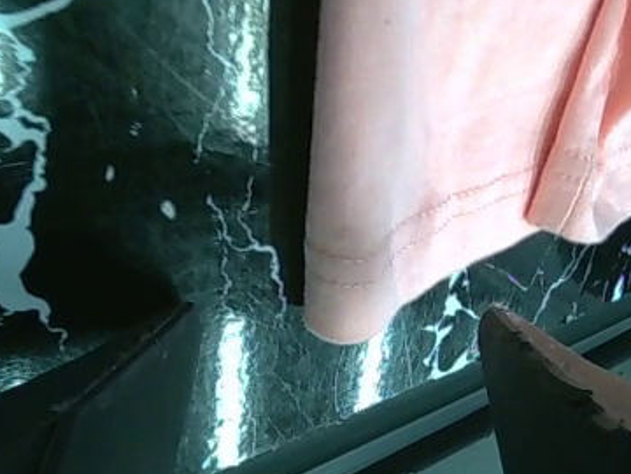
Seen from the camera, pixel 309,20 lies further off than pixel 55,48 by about 3 cm.
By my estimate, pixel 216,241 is 15 cm from the camera.
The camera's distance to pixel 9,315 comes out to 13 cm.
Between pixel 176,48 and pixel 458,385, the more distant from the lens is pixel 458,385.
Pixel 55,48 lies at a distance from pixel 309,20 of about 5 cm.
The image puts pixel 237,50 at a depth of 13 cm.
